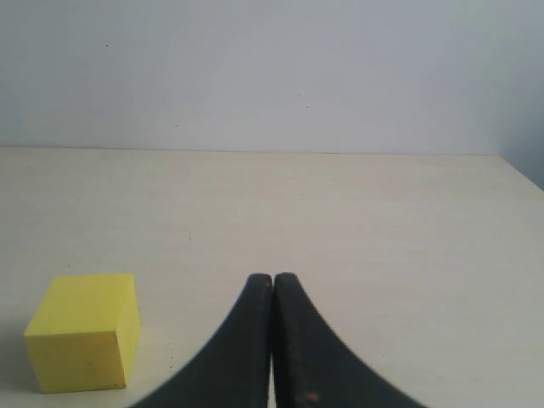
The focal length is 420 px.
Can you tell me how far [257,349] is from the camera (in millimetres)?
78

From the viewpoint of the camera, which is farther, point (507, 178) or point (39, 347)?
point (507, 178)

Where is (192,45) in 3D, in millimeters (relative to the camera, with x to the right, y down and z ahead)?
(-111, -201, 598)

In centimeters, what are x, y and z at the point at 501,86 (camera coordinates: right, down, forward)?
(34.4, -15.0, 63.1)

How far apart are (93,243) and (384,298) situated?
30.0cm

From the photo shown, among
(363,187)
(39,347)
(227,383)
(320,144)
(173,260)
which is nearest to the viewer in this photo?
(227,383)

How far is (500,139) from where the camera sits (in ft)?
2.199

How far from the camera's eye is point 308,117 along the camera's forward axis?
64.4cm

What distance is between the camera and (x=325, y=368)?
72mm

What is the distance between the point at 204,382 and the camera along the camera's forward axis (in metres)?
0.066

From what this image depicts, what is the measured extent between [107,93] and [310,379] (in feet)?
2.101

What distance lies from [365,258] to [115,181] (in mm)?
351

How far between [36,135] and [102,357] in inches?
19.51

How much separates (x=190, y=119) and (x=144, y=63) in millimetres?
102

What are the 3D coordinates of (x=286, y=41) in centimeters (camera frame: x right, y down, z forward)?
(2.1, -20.6, 59.4)

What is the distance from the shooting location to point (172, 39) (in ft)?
1.950

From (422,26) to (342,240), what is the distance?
1.105 feet

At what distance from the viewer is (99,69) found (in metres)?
0.614

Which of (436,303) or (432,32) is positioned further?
(432,32)

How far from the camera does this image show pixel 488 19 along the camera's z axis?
585 millimetres

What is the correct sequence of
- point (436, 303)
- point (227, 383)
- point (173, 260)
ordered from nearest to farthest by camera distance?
point (227, 383)
point (436, 303)
point (173, 260)

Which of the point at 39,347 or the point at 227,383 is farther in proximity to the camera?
the point at 39,347

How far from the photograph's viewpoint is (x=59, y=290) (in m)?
0.305
